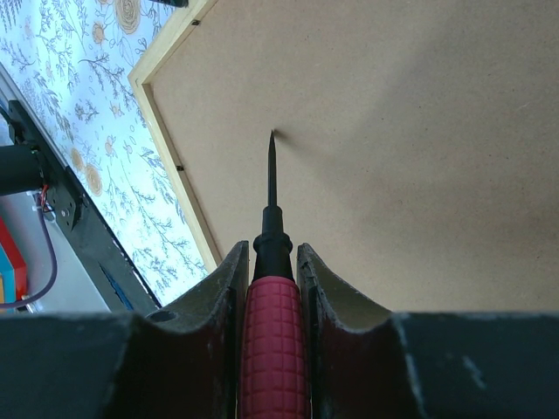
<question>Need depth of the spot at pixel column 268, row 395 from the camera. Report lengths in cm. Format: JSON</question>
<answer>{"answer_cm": 7}</answer>
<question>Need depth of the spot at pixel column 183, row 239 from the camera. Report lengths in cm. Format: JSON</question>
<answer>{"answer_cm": 31}</answer>
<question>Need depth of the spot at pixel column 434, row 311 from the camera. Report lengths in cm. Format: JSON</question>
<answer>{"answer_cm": 18}</answer>
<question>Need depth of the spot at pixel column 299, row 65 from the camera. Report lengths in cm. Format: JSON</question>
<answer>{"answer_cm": 18}</answer>
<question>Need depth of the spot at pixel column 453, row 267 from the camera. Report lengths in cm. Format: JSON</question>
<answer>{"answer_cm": 16}</answer>
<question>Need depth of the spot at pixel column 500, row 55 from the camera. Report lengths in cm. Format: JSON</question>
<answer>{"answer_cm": 13}</answer>
